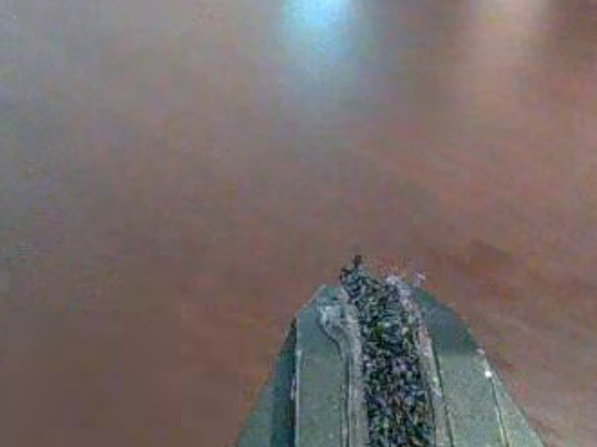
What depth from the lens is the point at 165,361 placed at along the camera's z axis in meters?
0.229

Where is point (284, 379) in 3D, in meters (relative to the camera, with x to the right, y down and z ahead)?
(-0.002, 0.018, 0.085)

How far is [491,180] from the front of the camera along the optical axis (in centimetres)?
33.1

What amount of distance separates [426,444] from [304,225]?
8.80 inches

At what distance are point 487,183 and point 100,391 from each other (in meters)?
0.193

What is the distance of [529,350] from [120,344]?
13.3cm

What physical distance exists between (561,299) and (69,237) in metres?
0.186

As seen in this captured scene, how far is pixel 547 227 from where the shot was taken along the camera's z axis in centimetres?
30.2

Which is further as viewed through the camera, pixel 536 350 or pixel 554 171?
pixel 554 171

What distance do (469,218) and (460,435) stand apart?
238 millimetres

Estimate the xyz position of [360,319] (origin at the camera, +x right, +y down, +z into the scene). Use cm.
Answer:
(0.8, 1.2, 8.8)

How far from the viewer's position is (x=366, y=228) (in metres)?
0.294

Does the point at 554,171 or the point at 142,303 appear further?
the point at 554,171

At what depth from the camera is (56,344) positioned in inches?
9.22

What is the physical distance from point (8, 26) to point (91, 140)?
15.9cm

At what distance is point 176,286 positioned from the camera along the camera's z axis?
0.850 ft

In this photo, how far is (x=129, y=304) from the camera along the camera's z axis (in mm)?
250

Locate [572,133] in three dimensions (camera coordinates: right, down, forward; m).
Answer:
(0.139, -0.046, 0.370)

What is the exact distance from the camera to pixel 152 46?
43.8 centimetres

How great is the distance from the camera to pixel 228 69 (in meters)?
0.413
